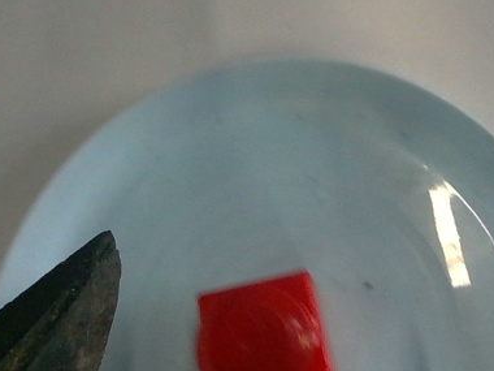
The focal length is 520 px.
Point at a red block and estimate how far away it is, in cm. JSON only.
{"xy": [261, 341], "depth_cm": 11.8}
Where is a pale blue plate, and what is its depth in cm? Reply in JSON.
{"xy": [382, 162], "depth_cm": 18.6}
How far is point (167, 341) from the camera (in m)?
0.172
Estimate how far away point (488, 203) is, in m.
0.174
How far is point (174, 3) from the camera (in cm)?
22.6
